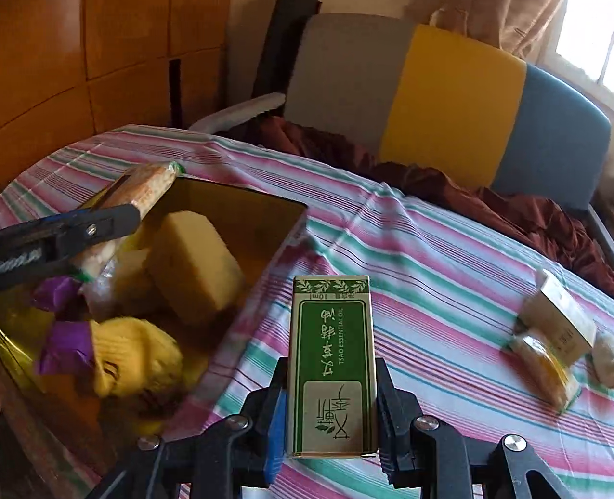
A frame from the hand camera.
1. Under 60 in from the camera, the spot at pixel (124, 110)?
yes
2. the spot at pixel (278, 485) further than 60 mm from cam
yes
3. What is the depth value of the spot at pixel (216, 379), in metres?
0.167
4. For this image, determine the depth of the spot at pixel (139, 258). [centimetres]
24.3
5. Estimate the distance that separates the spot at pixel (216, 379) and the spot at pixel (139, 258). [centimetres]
14.5
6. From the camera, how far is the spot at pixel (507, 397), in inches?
7.8
